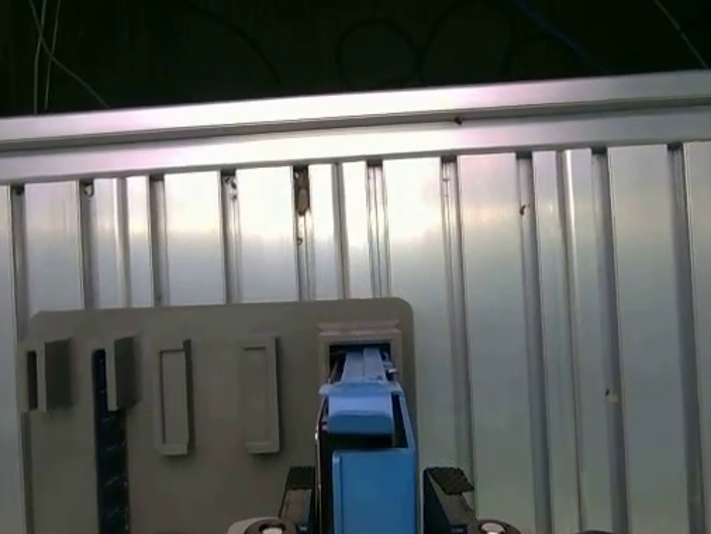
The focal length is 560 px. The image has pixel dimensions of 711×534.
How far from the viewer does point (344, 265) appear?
0.302m

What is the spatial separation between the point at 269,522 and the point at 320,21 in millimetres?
1173

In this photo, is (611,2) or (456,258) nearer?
(456,258)

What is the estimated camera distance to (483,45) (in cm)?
114.2

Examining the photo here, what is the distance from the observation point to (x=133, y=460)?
0.290 m

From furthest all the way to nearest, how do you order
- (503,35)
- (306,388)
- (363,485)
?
(503,35) → (306,388) → (363,485)

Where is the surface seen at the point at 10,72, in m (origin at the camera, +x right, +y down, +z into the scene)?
(-0.735, -0.415, 1.158)

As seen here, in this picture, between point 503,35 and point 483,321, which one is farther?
point 503,35

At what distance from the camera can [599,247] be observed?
0.301 metres

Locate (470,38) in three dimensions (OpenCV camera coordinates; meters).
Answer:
(0.233, -0.462, 1.142)

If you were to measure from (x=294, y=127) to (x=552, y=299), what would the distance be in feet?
0.546

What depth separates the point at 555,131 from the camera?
30.2 centimetres

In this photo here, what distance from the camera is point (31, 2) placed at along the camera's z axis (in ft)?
3.816

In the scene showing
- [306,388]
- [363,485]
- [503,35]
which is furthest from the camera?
[503,35]

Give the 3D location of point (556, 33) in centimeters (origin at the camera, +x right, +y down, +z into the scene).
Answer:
(40.7, -47.2, 114.2)

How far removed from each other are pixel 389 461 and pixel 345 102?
21.4cm

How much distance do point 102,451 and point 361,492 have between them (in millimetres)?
185

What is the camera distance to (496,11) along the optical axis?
114.2cm

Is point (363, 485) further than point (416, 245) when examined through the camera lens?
No

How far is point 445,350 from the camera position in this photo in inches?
11.75

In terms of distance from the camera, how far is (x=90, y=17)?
3.801 feet

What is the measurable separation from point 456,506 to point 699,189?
0.249 meters

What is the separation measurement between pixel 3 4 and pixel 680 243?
1381 millimetres
